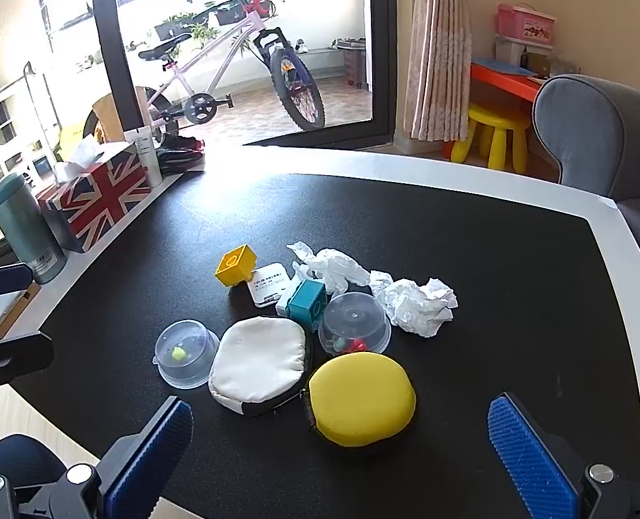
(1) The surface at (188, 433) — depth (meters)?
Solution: 0.101 meters
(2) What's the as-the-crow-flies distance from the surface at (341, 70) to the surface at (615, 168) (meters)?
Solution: 2.500 meters
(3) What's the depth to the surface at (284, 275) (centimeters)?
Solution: 34.6 centimeters
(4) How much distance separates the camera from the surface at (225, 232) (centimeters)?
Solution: 42.8 centimeters
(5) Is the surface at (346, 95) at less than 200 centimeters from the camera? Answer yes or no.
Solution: No
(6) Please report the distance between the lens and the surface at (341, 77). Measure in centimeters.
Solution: 260.0 centimeters
